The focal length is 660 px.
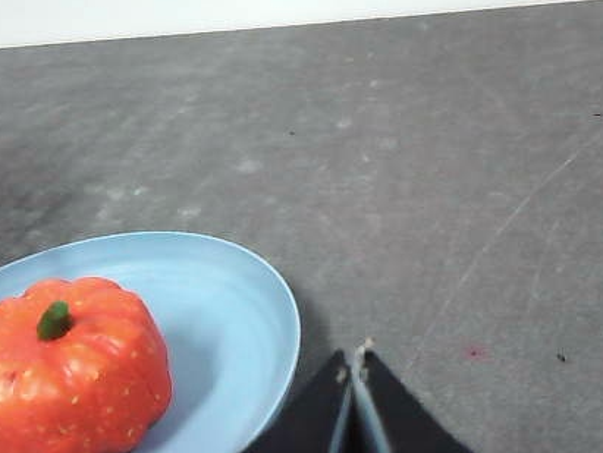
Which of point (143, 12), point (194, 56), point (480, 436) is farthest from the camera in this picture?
point (143, 12)

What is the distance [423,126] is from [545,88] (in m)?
0.11

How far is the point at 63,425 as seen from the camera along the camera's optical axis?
0.795ft

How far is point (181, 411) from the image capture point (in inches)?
11.36

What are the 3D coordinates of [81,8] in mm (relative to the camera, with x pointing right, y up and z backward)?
(-257, 257, -809)

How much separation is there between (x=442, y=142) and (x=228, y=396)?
0.841ft

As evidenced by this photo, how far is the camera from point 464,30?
2.190ft

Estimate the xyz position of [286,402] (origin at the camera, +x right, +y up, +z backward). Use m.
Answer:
(-0.006, -0.076, -0.285)

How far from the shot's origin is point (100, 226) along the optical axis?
0.44 m

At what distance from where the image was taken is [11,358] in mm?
248

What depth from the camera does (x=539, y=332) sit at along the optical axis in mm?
294

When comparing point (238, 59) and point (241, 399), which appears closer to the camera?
point (241, 399)

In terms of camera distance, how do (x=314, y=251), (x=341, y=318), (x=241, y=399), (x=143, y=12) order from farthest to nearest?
(x=143, y=12), (x=314, y=251), (x=341, y=318), (x=241, y=399)

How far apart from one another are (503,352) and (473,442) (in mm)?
51

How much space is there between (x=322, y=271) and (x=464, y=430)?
5.10 inches

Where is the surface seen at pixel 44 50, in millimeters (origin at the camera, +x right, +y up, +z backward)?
(-301, 208, -815)

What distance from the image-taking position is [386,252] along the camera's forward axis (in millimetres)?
366

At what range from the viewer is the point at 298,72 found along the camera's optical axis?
24.76 inches

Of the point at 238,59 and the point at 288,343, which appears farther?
the point at 238,59

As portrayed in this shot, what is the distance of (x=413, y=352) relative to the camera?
29.8 cm

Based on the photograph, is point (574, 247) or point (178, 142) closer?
point (574, 247)

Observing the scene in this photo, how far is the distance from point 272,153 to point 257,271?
0.580ft

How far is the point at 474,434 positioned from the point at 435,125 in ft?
0.94
